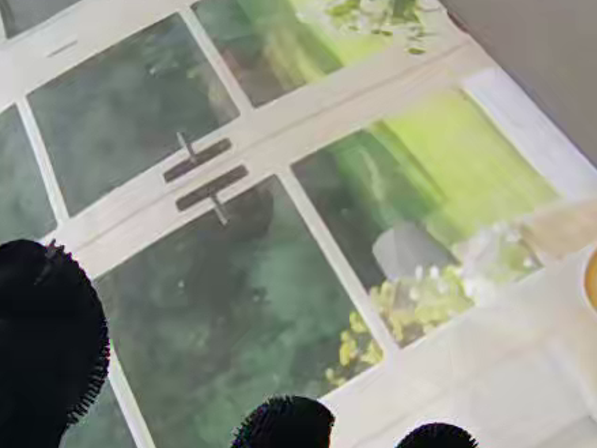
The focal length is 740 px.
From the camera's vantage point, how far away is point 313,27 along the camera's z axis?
73.2 cm

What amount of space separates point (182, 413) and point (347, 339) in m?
0.15

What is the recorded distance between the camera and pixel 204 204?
0.67 meters

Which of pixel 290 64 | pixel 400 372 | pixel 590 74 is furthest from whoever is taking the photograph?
pixel 290 64

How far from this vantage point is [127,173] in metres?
0.71

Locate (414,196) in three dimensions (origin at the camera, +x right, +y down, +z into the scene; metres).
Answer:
(0.095, -0.021, 0.614)

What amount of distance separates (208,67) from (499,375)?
1.346 ft

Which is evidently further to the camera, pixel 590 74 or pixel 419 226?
pixel 419 226

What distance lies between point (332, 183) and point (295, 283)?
9.4 cm

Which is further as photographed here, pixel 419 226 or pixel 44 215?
pixel 44 215

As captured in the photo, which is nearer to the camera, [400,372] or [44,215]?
[400,372]

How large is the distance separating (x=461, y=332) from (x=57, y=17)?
59.3cm

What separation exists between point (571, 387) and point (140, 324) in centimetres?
35.4

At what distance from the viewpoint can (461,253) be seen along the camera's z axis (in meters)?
0.58

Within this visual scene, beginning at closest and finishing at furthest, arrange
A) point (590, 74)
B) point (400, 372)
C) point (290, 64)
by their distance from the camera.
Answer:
1. point (590, 74)
2. point (400, 372)
3. point (290, 64)

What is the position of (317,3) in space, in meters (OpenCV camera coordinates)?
(0.019, -0.213, 0.745)

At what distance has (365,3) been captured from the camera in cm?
72.8

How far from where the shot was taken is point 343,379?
570 mm

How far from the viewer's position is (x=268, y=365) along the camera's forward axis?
0.59m

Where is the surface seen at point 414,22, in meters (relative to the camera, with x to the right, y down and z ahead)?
(0.106, -0.183, 0.700)

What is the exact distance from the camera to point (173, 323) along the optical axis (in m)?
0.63

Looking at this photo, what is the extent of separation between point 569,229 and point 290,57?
308 mm

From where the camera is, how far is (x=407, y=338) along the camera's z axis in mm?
568
